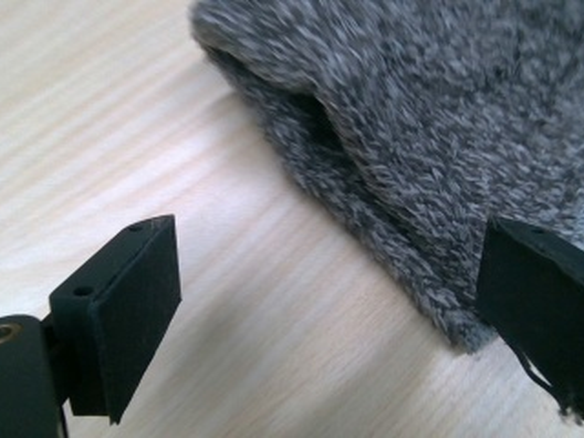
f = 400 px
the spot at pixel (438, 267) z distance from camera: 10 centimetres
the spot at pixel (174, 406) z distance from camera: 11 centimetres
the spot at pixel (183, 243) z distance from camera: 13 centimetres
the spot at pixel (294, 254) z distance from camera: 12 centimetres
